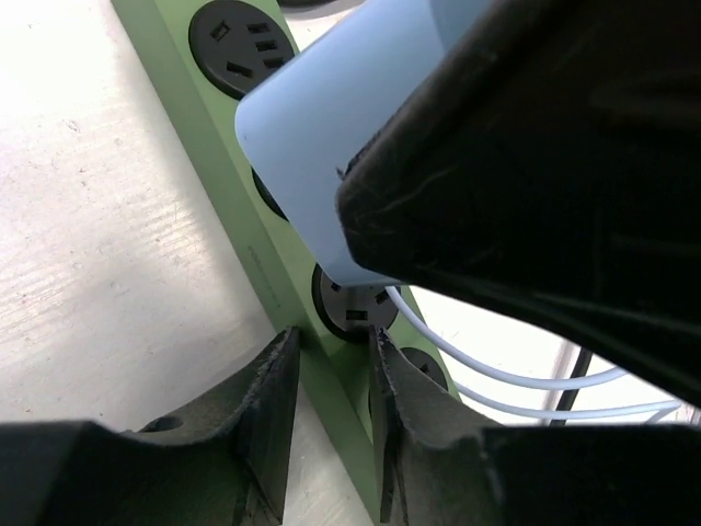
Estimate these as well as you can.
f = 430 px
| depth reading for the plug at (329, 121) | 6.0 cm |
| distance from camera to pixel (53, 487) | 3.1 cm |
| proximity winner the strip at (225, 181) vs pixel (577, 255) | Pixel (577, 255) |
